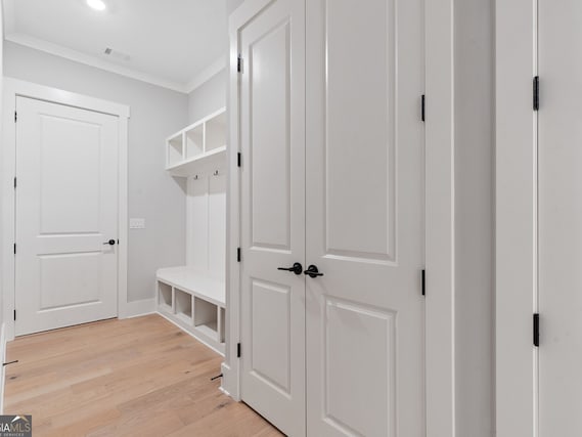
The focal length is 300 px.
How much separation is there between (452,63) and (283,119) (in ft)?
2.88

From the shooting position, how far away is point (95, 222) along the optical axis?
3.40 m

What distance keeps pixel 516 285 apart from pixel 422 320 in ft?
1.06

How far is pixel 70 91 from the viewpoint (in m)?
3.24

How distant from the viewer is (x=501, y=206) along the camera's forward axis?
919 mm

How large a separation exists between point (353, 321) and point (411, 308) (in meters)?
0.29

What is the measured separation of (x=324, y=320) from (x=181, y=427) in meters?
1.07

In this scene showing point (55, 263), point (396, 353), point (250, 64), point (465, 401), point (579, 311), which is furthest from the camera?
point (55, 263)

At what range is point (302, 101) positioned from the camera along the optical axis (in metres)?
1.56

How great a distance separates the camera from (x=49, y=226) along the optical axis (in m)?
3.13

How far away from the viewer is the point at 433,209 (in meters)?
1.06

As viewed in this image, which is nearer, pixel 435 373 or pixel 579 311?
pixel 579 311

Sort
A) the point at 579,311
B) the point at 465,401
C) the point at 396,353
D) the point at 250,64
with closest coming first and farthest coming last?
the point at 579,311 < the point at 465,401 < the point at 396,353 < the point at 250,64

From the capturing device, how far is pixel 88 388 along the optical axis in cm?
210

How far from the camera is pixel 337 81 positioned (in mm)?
1390

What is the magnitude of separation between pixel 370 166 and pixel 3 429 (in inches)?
67.4

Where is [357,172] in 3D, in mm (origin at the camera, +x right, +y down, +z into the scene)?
(287, -199, 1304)

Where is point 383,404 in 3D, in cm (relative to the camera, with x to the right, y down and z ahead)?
(37, 75, 121)

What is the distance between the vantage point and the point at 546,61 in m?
0.86

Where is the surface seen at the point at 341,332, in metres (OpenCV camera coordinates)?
(0.23, 0.52, 1.37)

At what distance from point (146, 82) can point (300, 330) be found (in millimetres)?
3631

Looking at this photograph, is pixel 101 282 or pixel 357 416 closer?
pixel 357 416

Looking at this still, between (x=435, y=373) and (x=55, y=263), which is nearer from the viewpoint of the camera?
(x=435, y=373)
